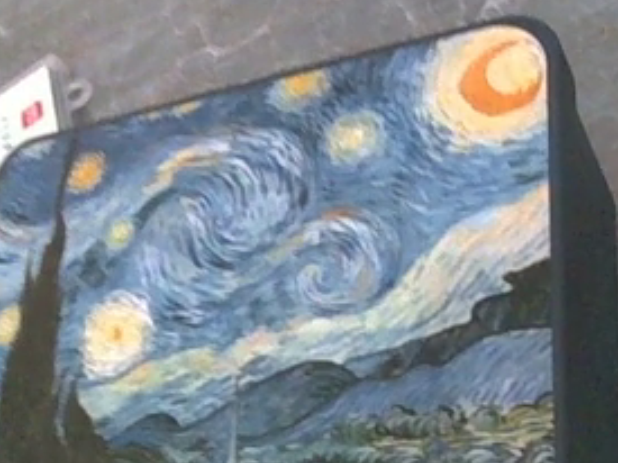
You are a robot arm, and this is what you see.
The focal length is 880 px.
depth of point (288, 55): 13.9 inches
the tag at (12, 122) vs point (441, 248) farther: the tag at (12, 122)
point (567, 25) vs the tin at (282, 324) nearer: the tin at (282, 324)
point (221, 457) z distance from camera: 7.5 inches
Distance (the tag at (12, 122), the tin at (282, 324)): 9.7 inches
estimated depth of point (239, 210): 8.7 inches
